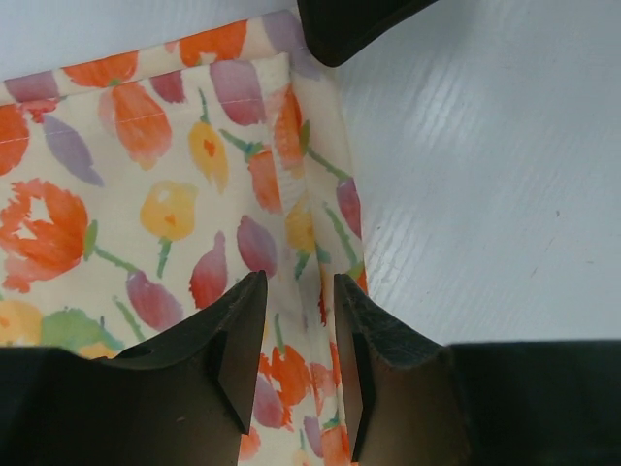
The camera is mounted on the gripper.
Need depth of the spot at pixel x=479, y=123 from the camera.
[1] 4.2 cm
[2] 2.1 cm
[3] 16.7 cm
[4] 8.4 cm
3
Need depth of the spot at pixel x=484, y=92 from the camera.
[1] 7.8 cm
[2] 3.7 cm
[3] 1.8 cm
[4] 16.3 cm
4
Need depth of the spot at pixel x=368, y=30 from the camera.
[1] 11.8 cm
[2] 7.7 cm
1
